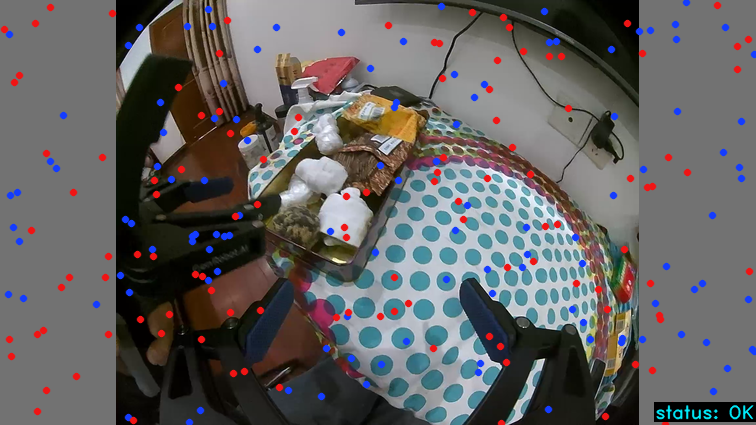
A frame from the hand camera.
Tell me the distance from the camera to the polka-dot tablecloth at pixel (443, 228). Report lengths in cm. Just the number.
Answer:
26.8
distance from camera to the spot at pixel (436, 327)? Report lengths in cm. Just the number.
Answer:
19.4
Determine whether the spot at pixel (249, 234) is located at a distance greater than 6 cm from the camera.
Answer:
yes
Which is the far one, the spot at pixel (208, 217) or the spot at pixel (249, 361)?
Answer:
spot at pixel (208, 217)
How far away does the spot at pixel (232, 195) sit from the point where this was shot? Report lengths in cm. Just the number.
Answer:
113.0
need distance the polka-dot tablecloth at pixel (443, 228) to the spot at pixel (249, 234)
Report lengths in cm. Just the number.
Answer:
23.8
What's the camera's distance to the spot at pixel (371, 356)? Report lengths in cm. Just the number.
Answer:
17.8
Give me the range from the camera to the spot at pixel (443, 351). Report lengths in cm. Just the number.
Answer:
17.6
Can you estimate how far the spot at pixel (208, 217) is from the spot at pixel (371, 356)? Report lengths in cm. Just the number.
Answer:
19.4
